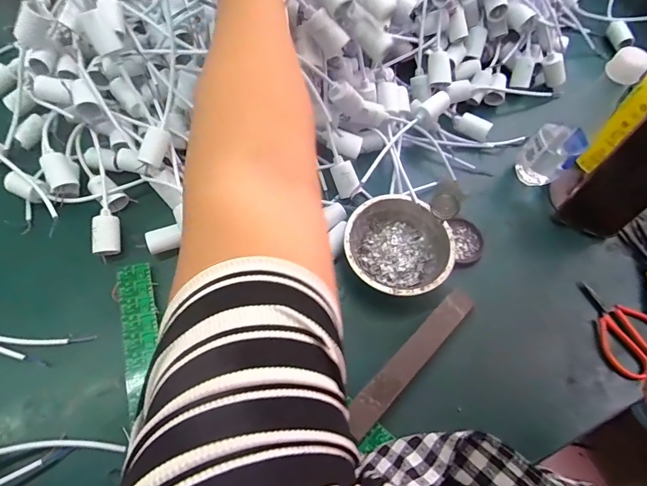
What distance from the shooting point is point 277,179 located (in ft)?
0.75

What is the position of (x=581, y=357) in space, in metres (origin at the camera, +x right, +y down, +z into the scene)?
(0.288, 0.127, 0.432)

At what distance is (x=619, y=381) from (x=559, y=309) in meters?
0.09

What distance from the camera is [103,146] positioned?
489 mm

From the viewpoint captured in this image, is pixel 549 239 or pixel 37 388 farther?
pixel 549 239

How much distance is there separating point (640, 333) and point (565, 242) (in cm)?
12.4

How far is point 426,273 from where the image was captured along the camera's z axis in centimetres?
46.1

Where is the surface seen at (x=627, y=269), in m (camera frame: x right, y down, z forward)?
(0.367, 0.031, 0.465)

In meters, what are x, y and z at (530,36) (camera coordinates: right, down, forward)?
(0.304, -0.303, 0.567)

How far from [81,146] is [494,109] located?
0.58 meters

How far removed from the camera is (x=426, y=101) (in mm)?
546

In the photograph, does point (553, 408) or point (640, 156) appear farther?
point (640, 156)

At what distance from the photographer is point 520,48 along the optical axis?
1.888 feet

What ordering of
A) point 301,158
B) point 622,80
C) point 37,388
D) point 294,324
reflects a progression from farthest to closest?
1. point 37,388
2. point 622,80
3. point 301,158
4. point 294,324

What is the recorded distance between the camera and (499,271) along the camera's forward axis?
48.4 centimetres

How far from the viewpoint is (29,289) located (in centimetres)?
47.9

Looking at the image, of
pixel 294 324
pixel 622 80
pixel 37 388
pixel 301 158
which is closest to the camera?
pixel 294 324

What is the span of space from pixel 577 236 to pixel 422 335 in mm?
246

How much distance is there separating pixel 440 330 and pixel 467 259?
103 millimetres

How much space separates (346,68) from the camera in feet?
1.61

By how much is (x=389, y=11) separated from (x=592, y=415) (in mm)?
478

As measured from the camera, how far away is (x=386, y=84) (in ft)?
1.73

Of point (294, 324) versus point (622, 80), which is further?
point (622, 80)
